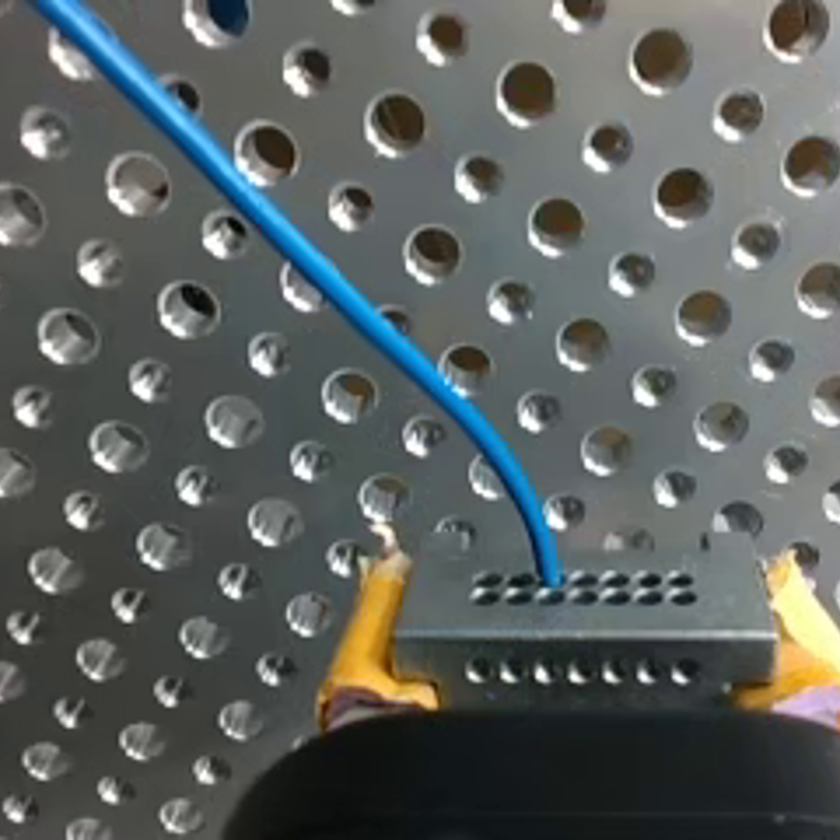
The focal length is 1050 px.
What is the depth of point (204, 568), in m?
0.190
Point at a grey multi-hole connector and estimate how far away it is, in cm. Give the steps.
Pixel: (652, 635)
Edge pixels: (400, 621), (771, 621)
Span in the image = 771 - 400 = 371 px
Physical span ~ 3.9 cm
Depth = focal length * physical span / span in the image = 1050 * 3.9 / 371 = 11.0 cm
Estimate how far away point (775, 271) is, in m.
0.170
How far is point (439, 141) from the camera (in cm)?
15.9
